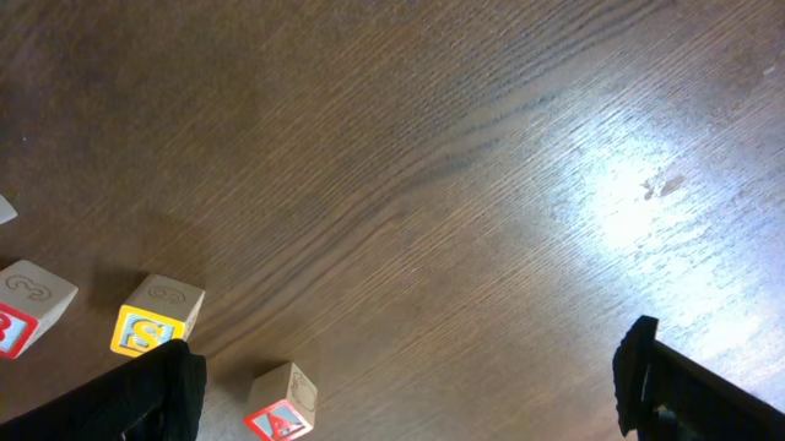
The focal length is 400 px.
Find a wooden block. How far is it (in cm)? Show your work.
Location: (282, 399)
Opposite edges: (249, 399), (316, 405)
Size in the image = √((316 − 249)² + (405 − 399)²) = 67 px
Physical size ≈ 4.0 cm
Depth = focal length × physical size / size in the image = 400 × 4.0 / 67 = 23.9 cm
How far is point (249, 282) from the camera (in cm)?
22.4
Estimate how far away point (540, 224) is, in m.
0.228
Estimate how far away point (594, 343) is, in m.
0.268
